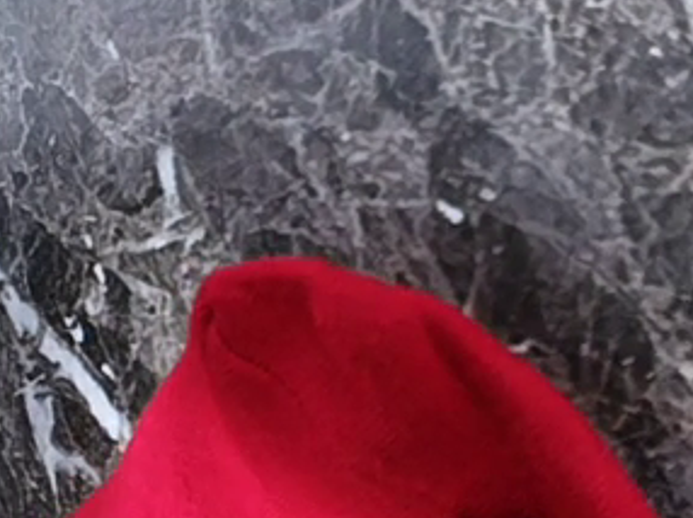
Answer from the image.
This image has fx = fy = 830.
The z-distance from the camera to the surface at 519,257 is 88 millimeters.
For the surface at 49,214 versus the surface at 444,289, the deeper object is the surface at 49,214.
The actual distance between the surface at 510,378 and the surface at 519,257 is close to 13 millimeters.
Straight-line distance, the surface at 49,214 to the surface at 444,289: 75 millimeters.
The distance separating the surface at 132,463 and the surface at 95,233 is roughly 36 millimeters.
